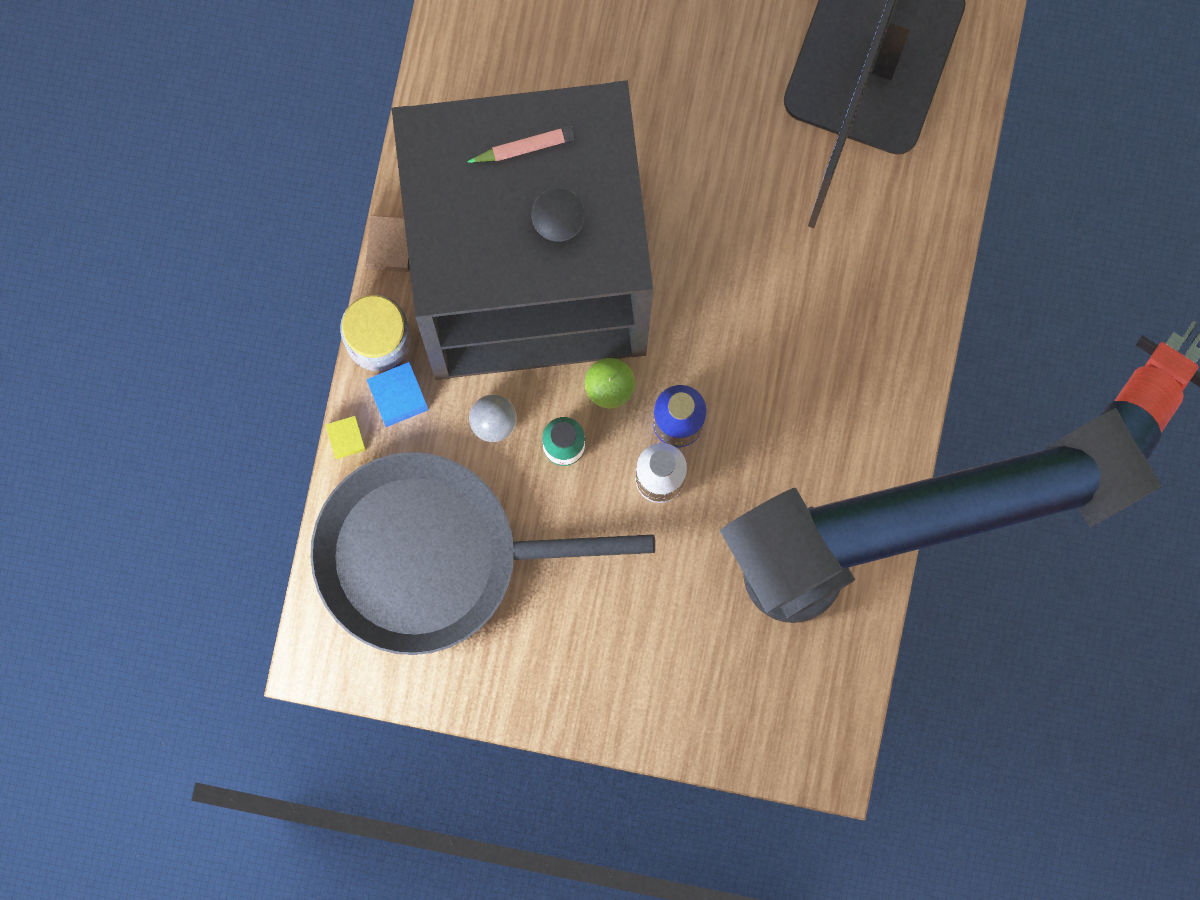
### How far is the marker seen at column 527, row 145 from where the picture was taken?
Roughly 3.93 metres.

### will need to grip the block seen at column 397, row 394, how wide is it
Roughly 0.05 metres.

### Measured side to side, is the ball seen at column 492, row 418 larger than 0.041 metres?
Yes.

